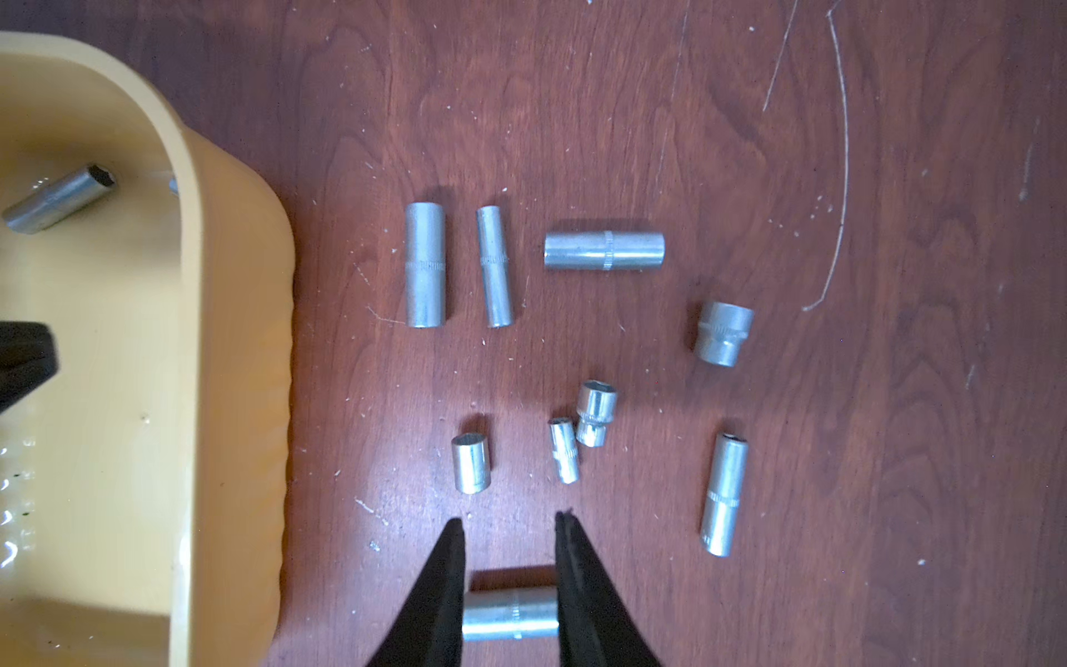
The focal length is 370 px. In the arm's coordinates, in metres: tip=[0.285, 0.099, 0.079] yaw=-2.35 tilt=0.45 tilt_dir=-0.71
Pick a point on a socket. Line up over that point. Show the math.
Socket: at (510, 616)
Where the gripper would land: (527, 449)
Gap right in the picture ~ -0.006 m
Gap up in the picture ~ -0.061 m
Picture right, in the arm's axes = (cos(yaw), sin(yaw)) = (cos(-2.35), sin(-2.35)) = (-0.703, -0.711)
Picture up, in the arm's axes = (-sin(yaw), cos(yaw)) = (0.711, -0.703)
Move = gap right * picture right + gap up * picture up = -0.006 * (-0.703, -0.711) + (-0.061) * (0.711, -0.703) = (-0.039, 0.047) m
New position = tip + move = (0.285, 0.099) + (-0.039, 0.047) = (0.246, 0.146) m
Distance to move = sqrt((-0.039)**2 + 0.047**2) = 0.061 m
Lined up before moving (within 0.02 m)? 0.061 >= 0.02, so no
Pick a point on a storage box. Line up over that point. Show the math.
Storage box: at (242, 346)
Where the gripper would land: (527, 449)
Gap right in the picture ~ -0.097 m
Gap up in the picture ~ 0.044 m
Picture right, in the arm's axes = (cos(yaw), sin(yaw)) = (cos(-2.35), sin(-2.35)) = (-0.703, -0.711)
Picture up, in the arm's axes = (-sin(yaw), cos(yaw)) = (0.711, -0.703)
Move = gap right * picture right + gap up * picture up = -0.097 * (-0.703, -0.711) + 0.044 * (0.711, -0.703) = (0.099, 0.038) m
New position = tip + move = (0.285, 0.099) + (0.099, 0.038) = (0.384, 0.137) m
Distance to move = sqrt(0.099**2 + 0.038**2) = 0.106 m
Lined up before moving (within 0.02 m)? 0.106 >= 0.02, so no
